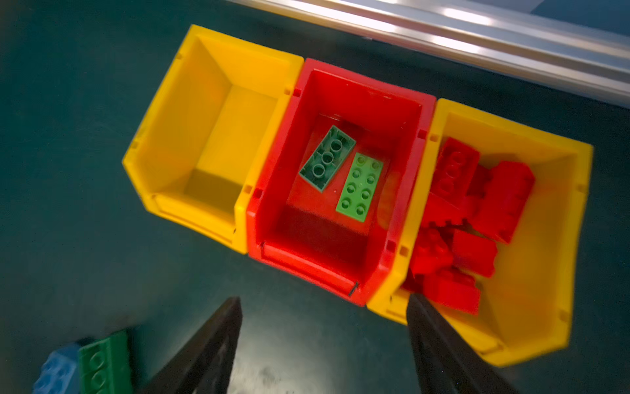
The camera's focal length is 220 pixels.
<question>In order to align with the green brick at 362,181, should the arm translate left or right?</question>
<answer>right</answer>
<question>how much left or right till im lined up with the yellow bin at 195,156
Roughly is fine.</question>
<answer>5 inches left</answer>
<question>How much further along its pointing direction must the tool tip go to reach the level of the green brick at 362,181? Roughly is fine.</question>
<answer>6 inches</answer>
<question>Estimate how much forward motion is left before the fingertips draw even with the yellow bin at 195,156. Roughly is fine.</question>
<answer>7 inches</answer>
